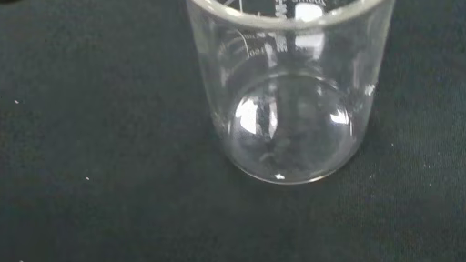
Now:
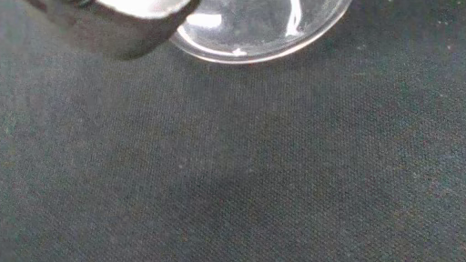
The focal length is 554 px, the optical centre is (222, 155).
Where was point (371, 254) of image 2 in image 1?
out of view
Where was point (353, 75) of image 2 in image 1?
[364, 194]
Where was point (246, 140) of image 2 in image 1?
[291, 232]
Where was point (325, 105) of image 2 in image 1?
[345, 213]
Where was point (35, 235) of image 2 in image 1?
out of view
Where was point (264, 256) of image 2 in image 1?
out of view
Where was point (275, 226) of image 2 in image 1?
out of view
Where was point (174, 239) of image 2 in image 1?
out of view
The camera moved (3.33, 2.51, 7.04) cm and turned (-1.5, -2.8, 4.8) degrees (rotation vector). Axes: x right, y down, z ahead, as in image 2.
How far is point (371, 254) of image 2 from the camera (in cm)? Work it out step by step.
Match in image 1: out of view, so can't triangulate
Estimated depth ~ 12.3 cm
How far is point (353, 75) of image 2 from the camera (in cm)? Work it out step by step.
Match in image 1: (364, 194)
Lens distortion: small
With the camera's turn undone = (364, 194) rotated by (1.5, 2.8, -4.8) degrees = (395, 167)
Shift in y = 167 - 75 = 92 px
Pixels from centre = 167 - 155 = 12 px
Depth = (focal length * move down - pixels from centre * move ahead) / shift = (554 * 2.51 - 12 * 7.04) / 92 = (1390.54 - 84.48) / 92 = 1306.06 / 92 = 14.2 cm
